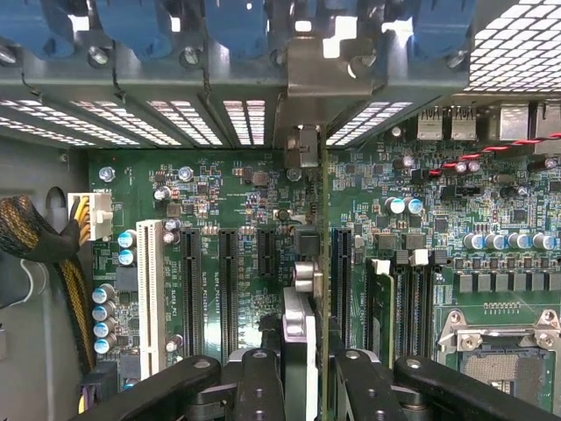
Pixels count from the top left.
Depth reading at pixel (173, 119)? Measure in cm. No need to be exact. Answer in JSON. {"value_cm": 11}
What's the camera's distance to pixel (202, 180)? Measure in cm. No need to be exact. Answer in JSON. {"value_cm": 19}
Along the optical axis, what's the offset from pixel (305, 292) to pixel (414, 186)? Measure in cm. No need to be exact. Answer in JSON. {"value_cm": 5}
